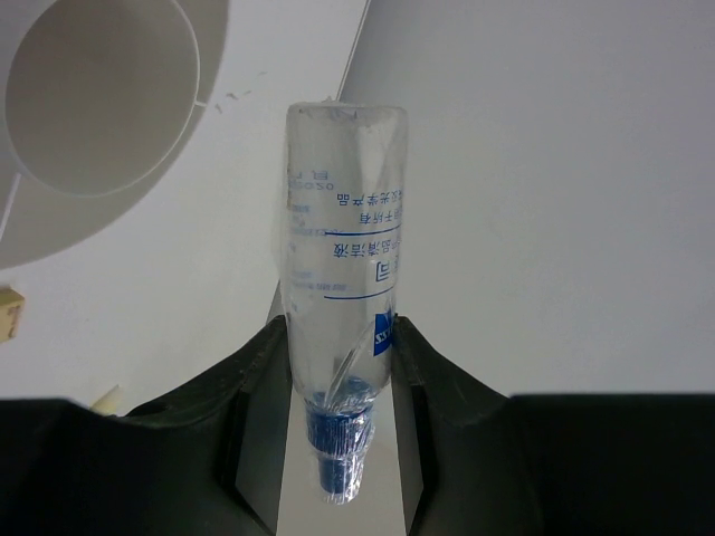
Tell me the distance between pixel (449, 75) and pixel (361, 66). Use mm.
123
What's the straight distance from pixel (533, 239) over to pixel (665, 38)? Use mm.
269
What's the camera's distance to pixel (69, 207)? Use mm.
165
